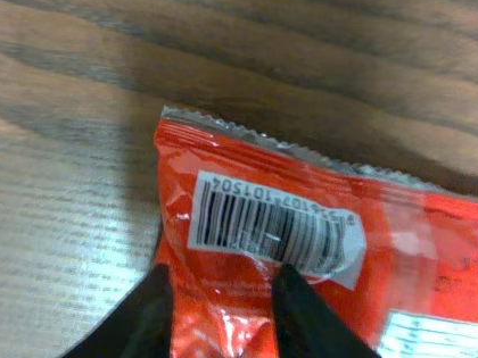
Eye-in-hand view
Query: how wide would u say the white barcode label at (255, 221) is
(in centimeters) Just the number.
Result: 1.8
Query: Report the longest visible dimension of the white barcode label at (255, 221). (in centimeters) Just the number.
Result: 4.9
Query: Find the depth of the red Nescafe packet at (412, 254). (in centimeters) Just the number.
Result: 10.2
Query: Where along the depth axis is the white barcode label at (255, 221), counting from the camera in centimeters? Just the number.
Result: 9.5
